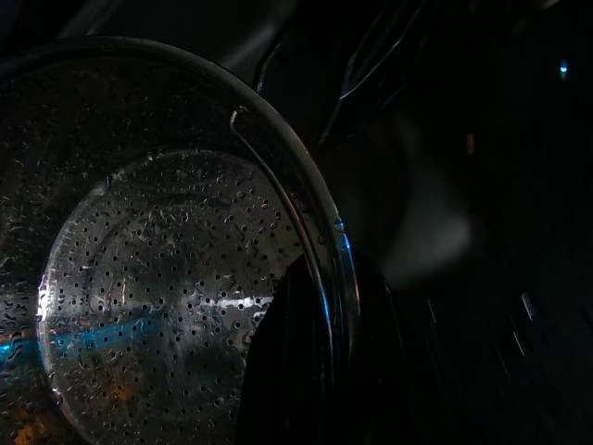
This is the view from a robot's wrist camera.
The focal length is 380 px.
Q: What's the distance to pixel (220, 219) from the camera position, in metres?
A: Roughly 0.138 m.
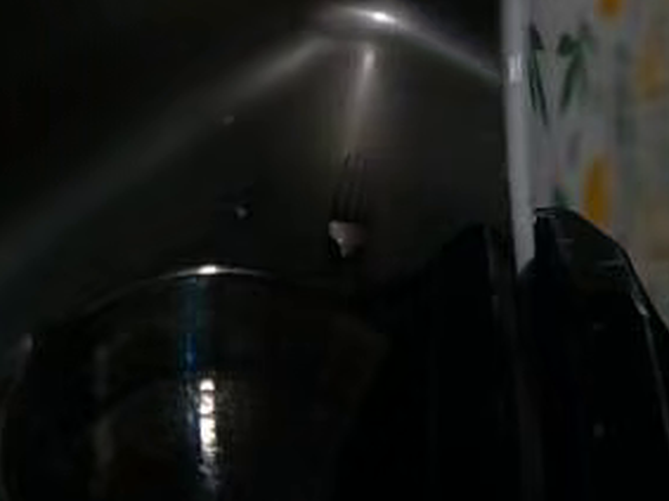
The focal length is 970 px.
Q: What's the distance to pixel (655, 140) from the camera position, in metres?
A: Roughly 0.204 m.
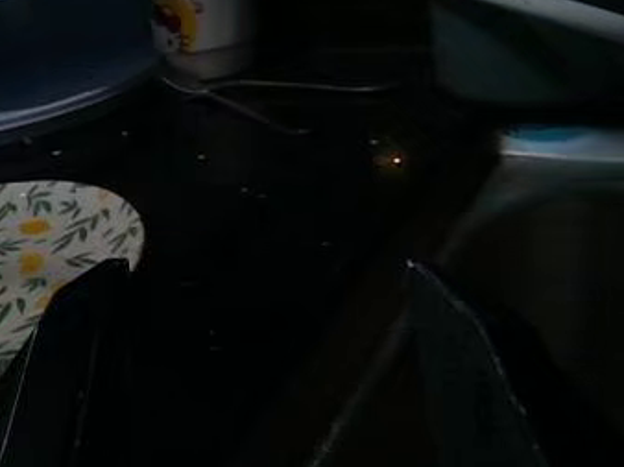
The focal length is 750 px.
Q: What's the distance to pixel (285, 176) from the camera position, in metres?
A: Roughly 0.365 m.
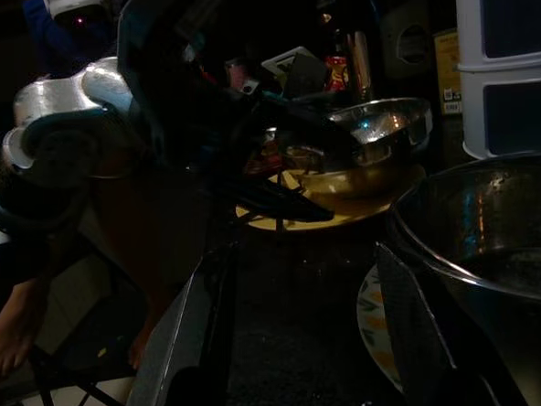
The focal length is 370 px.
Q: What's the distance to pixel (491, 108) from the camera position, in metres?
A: Roughly 0.374 m.
